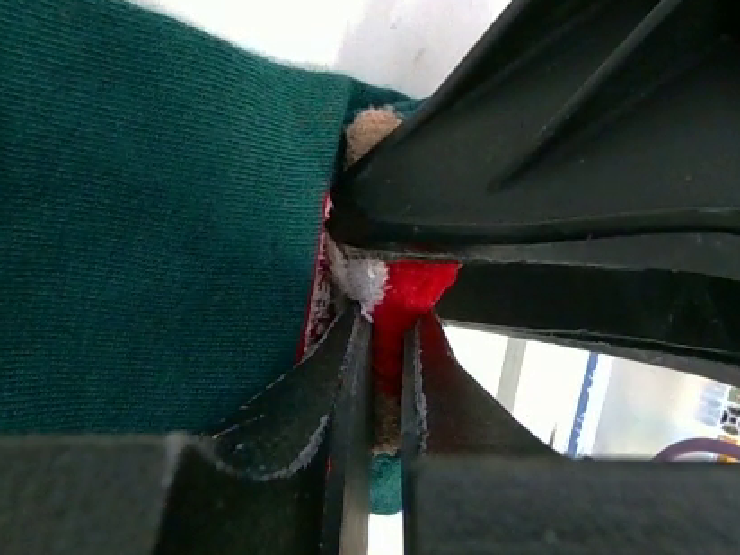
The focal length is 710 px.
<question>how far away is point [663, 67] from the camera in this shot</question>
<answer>10.6 cm</answer>
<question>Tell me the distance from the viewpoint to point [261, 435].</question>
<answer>8.1 cm</answer>
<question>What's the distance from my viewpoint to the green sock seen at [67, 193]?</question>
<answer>9.5 cm</answer>
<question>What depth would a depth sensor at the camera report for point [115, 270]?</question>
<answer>10.3 cm</answer>
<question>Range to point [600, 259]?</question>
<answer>10.5 cm</answer>
